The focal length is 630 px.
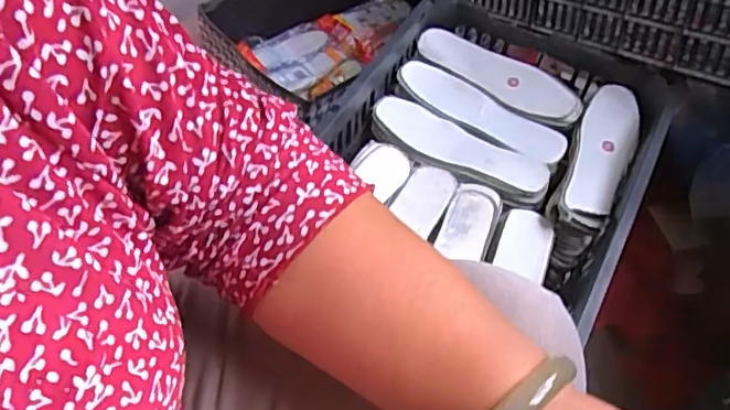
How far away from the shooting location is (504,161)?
780 millimetres

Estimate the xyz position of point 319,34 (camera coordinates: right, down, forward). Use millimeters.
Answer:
(-83, -310, 1152)

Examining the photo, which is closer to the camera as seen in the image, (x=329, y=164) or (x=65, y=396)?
(x=65, y=396)

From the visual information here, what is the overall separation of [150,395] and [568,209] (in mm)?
544

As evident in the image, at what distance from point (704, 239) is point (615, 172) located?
0.243 m

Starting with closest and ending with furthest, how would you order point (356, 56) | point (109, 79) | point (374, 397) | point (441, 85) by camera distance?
1. point (109, 79)
2. point (374, 397)
3. point (441, 85)
4. point (356, 56)

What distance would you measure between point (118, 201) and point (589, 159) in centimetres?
63.5

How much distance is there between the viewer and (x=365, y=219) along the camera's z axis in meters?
0.314

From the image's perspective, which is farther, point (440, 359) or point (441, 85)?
point (441, 85)

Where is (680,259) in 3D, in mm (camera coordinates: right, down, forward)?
(468, 81, 940)

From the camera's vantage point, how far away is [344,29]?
1.156 meters

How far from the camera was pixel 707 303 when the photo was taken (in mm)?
844

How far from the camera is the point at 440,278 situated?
0.297 metres

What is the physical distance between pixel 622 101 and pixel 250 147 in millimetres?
660

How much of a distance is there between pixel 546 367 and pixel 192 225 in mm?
176

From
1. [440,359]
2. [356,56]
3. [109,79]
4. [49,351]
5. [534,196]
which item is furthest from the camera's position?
[356,56]

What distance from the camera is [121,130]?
25.0 centimetres

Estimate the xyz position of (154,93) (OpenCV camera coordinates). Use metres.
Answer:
(-0.085, -0.045, 0.256)

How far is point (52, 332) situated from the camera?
0.212m

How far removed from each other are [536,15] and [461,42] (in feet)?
0.388

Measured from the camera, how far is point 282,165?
31.5 centimetres

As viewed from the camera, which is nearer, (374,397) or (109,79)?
(109,79)

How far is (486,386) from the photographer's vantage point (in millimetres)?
271
